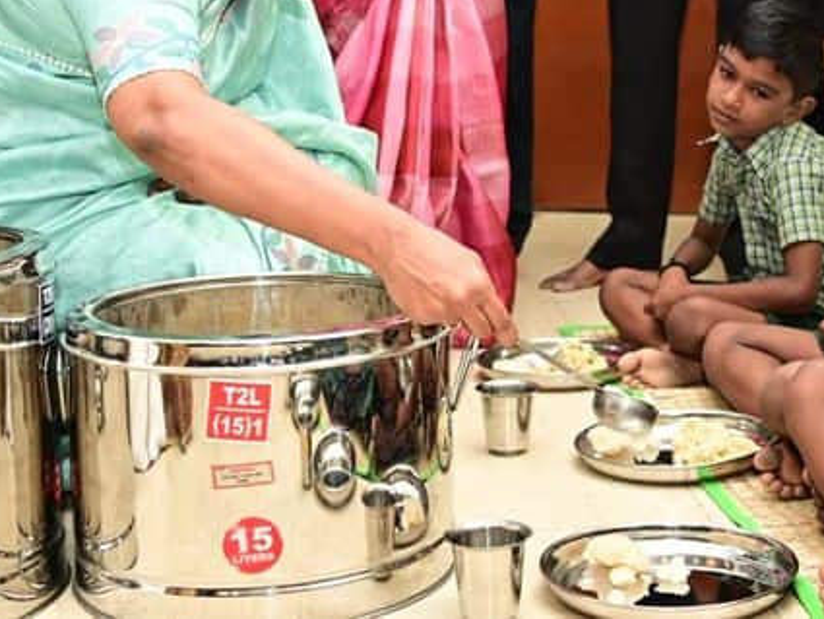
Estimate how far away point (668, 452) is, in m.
2.148
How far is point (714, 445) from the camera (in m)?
2.182
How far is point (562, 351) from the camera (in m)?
2.611
